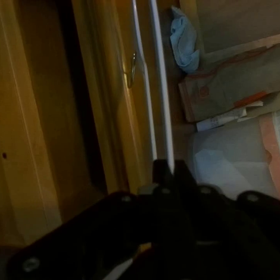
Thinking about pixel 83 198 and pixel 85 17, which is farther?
pixel 83 198

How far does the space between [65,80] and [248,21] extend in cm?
46.8

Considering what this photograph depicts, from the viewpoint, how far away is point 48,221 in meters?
0.43

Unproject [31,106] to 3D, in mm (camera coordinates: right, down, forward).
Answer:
(-160, -49, 409)

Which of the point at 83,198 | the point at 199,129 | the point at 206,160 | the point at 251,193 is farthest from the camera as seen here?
the point at 199,129

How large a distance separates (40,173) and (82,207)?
0.528 feet

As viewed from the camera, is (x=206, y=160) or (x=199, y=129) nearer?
(x=206, y=160)

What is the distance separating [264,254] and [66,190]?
1.415 ft

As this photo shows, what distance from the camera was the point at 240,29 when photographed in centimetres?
72.6

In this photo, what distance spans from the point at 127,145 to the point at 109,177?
106 millimetres

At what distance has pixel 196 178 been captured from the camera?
2.193ft

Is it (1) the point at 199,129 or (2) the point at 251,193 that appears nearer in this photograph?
(2) the point at 251,193

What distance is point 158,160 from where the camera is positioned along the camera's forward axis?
0.548 feet

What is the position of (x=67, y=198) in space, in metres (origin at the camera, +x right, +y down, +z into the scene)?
(-0.124, 0.100, 0.477)

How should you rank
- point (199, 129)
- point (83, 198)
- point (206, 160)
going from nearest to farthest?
point (83, 198) < point (206, 160) < point (199, 129)

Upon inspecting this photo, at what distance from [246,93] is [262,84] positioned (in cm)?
3.4

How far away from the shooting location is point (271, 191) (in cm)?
59.9

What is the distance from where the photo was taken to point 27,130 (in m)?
0.41

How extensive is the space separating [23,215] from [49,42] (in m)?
0.40

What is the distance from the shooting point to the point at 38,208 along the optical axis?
1.430 ft

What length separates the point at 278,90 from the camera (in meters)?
0.60

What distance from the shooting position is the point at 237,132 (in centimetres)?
65.3

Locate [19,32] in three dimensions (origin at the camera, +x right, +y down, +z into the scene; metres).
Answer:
(-0.175, -0.157, 0.404)
